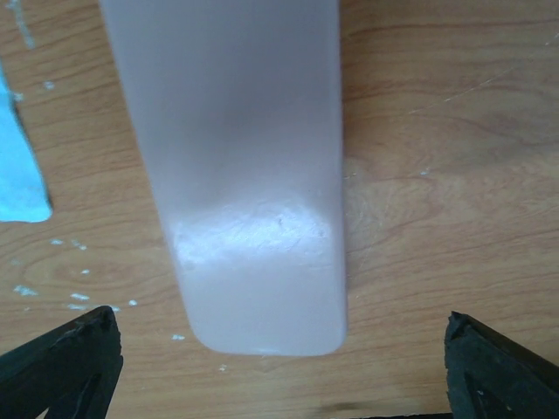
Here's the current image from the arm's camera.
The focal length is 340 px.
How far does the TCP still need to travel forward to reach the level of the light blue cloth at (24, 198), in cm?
about 7.7 centimetres
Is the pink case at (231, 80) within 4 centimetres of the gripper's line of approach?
no
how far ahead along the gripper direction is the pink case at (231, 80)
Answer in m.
about 0.037 metres
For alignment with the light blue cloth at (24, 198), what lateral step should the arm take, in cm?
left by 12.7 centimetres
